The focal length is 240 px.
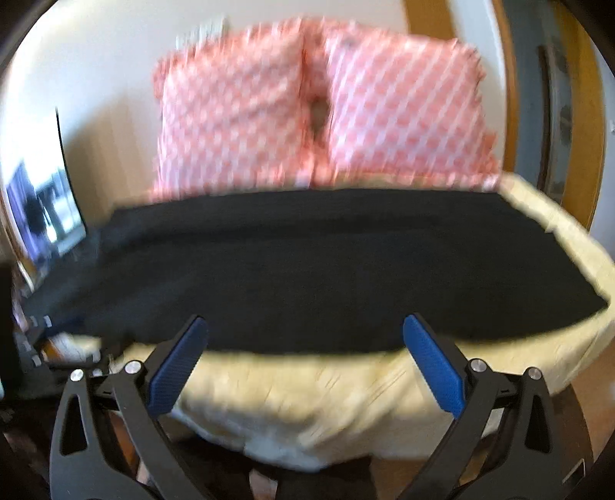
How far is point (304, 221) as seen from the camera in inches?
11.52

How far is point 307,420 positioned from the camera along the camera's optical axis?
0.396 ft

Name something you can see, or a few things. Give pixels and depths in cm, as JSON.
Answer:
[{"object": "pants", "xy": [308, 269], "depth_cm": 23.3}, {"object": "cover", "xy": [308, 396], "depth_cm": 13.3}]

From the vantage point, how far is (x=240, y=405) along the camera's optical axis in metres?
0.130

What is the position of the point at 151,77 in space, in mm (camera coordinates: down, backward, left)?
(-543, -461, 486)

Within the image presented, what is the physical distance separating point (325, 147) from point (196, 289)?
43.0cm

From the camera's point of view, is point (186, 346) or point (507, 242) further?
point (507, 242)

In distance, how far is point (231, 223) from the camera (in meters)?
0.308

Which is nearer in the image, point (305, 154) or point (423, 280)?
point (423, 280)

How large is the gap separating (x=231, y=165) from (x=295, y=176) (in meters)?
0.155

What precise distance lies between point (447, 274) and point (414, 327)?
13.8 centimetres

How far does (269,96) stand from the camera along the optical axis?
0.441 meters

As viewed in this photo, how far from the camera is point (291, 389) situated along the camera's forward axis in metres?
0.139

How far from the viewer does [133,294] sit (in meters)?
0.220

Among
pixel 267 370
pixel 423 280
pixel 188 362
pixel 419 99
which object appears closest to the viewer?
pixel 188 362

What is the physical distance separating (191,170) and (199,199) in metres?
0.154

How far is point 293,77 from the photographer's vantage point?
43.6 centimetres

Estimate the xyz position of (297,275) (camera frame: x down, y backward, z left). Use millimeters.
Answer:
(23, -227, 9)
